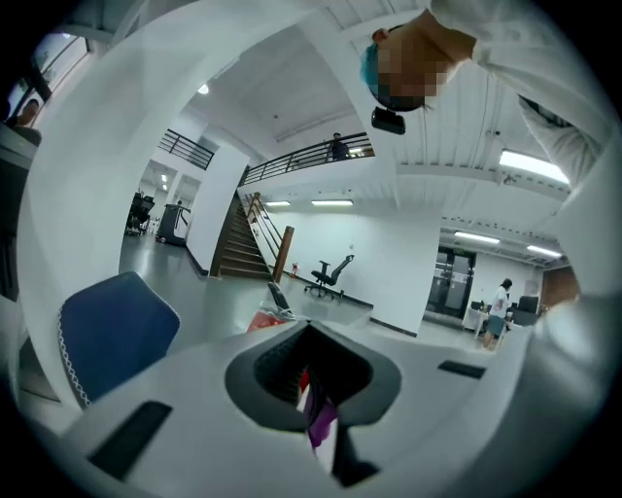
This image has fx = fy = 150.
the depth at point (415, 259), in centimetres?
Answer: 255.2 centimetres.
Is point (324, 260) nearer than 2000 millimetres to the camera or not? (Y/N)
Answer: N.
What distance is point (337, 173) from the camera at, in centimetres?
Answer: 263.8 centimetres.
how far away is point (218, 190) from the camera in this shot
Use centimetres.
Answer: 244.1 centimetres.
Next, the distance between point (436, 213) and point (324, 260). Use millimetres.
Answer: 2818 millimetres.
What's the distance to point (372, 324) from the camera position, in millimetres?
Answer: 2614 millimetres.
